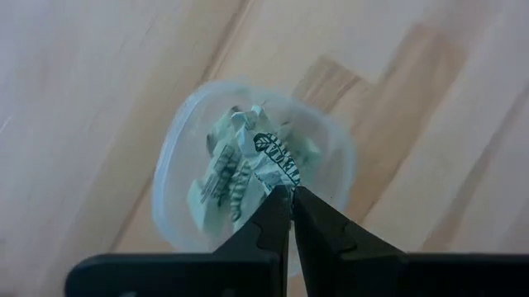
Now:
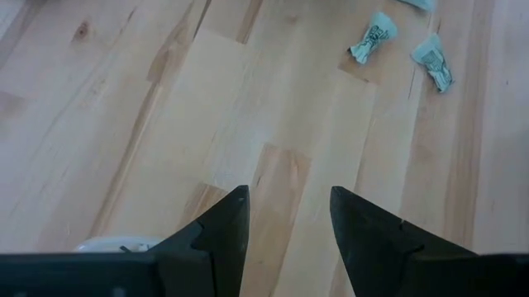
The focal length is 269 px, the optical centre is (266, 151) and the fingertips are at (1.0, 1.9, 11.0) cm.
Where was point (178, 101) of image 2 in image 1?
out of view
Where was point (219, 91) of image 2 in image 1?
out of view
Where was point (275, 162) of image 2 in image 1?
[420, 50]
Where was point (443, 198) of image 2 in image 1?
out of view
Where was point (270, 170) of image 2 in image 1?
[411, 61]
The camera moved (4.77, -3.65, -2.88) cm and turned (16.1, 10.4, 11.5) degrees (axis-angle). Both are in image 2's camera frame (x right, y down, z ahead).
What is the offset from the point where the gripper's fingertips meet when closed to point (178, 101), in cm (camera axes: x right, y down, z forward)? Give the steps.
In image 1: out of view, so can't triangulate
Depth ≈ 21.9 cm
Right of the camera = (x - centre x) · depth / focal length = (178 - 266) · 21.9 / 269 = -7.2 cm
Down from the camera = (y - centre y) · depth / focal length = (101 - 151) · 21.9 / 269 = -4.1 cm
From the fingertips = (right, down, depth) - fingertips = (-7.2, -4.1, 21.9) - (1.0, 1.9, 11.0) = (-8.2, -6.0, 10.9) cm
Is that point where the fingertips would close? no
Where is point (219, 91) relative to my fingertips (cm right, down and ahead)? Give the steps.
In image 1: out of view, so can't triangulate
Depth ≈ 22.7 cm
Right of the camera = (x - centre x) · depth / focal length = (219 - 266) · 22.7 / 269 = -4.0 cm
Down from the camera = (y - centre y) · depth / focal length = (91 - 151) · 22.7 / 269 = -5.1 cm
From the fingertips = (right, down, depth) - fingertips = (-4.0, -5.1, 22.7) - (1.0, 1.9, 11.0) = (-5.0, -7.0, 11.7) cm
Is that point where the fingertips would close? no
